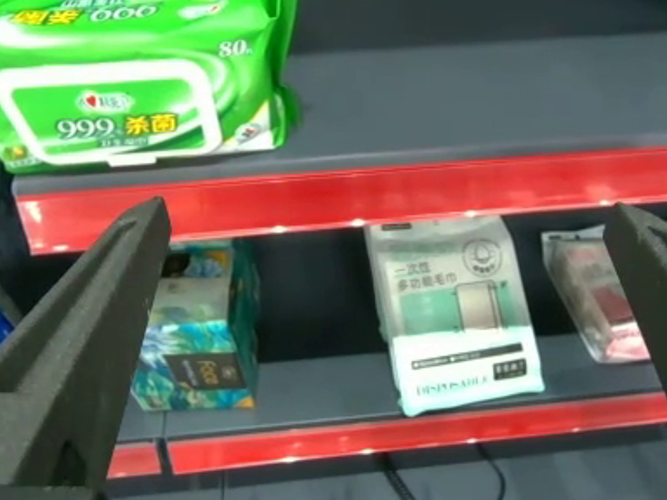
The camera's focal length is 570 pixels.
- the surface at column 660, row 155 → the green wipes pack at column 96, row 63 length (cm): 36
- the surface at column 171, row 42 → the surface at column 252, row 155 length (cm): 9
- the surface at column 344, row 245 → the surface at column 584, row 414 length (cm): 38
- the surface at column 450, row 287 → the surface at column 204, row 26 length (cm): 47
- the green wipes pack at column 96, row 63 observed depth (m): 0.31
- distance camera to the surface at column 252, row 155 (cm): 37
